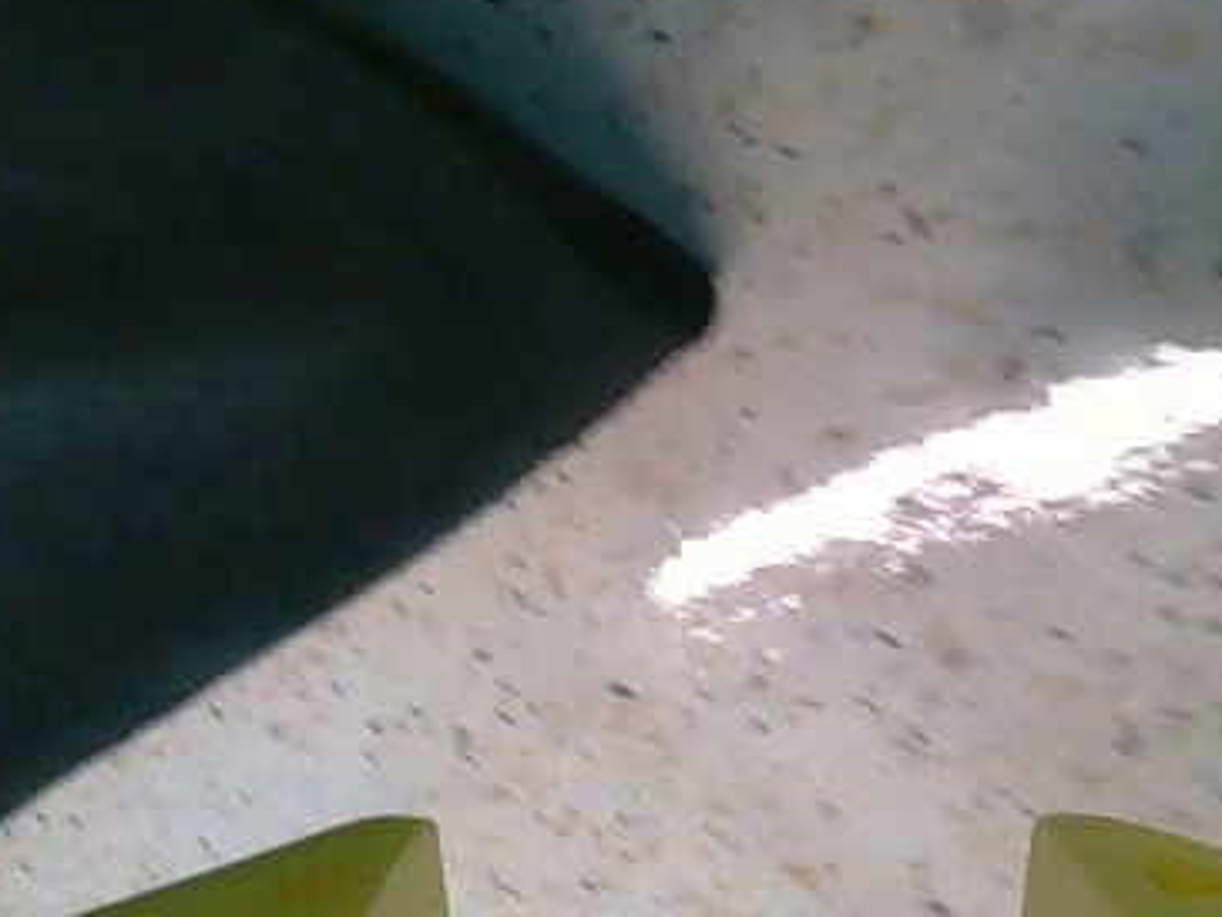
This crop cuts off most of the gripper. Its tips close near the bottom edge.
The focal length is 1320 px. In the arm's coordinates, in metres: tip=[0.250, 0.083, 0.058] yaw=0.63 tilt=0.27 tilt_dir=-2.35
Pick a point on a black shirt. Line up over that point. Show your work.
Black shirt: at (5, 414)
Spot straight below the gripper: (857, 505)
Offset right in the picture ≈ -0.089 m
Offset up in the picture ≈ 0.008 m
Picture right, in the arm's axes = (cos(yaw), sin(yaw)) = (cos(0.63), sin(0.63)) = (0.808, 0.589)
Picture up, in the arm's axes = (-sin(yaw), cos(yaw)) = (-0.589, 0.808)
Move = offset right · picture right + offset up · picture up = -0.089 · (0.808, 0.589) + 0.008 · (-0.589, 0.808) = (-0.077, -0.046) m
New position = tip + move = (0.250, 0.083) + (-0.077, -0.046) = (0.173, 0.037) m
Distance to move = √((-0.077)² + (-0.046)²) = 0.090 m
Lined up before the move (within 0.02 m)? 0.090 ≥ 0.02, so no
